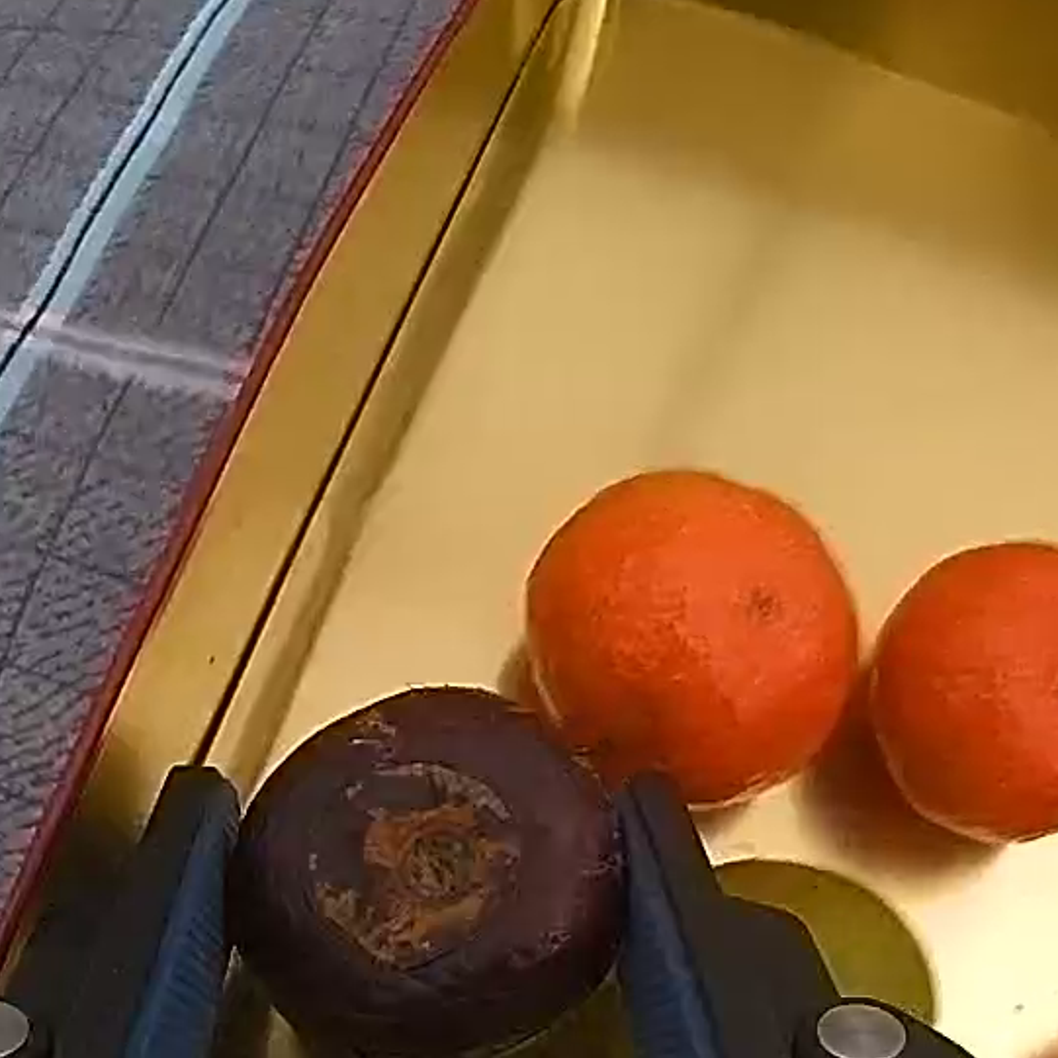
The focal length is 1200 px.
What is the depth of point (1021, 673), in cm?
13.1
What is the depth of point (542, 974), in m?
0.101
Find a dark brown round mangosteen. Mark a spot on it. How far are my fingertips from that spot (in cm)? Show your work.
Where the fingertips would meet: at (413, 802), depth: about 13.1 cm
Dark brown round mangosteen: at (427, 890), depth: about 10.4 cm
Forward = object depth - fingertip depth = 10.4 - 13.1 = -2.7 cm
Right of the fingertips: about 0.1 cm
Down from the fingertips: about 0.1 cm
Distance = sqrt(forward^2 + right^2 + down^2) = sqrt((-2.7)^2 + 0.1^2 + 0.1^2) = 2.7 cm
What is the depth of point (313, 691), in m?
0.160
